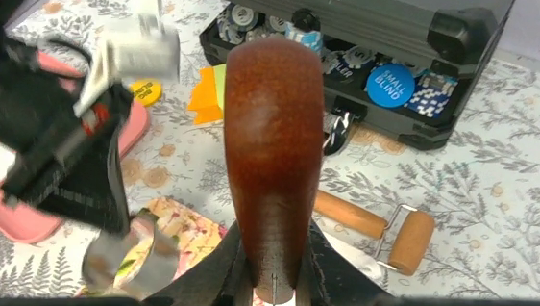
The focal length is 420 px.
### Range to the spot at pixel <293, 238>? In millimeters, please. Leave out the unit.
85

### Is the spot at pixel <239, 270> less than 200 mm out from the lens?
Yes.

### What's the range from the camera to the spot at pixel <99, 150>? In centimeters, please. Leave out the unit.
29

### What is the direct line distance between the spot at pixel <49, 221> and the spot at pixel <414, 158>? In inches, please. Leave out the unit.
17

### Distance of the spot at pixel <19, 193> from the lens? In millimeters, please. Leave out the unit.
272

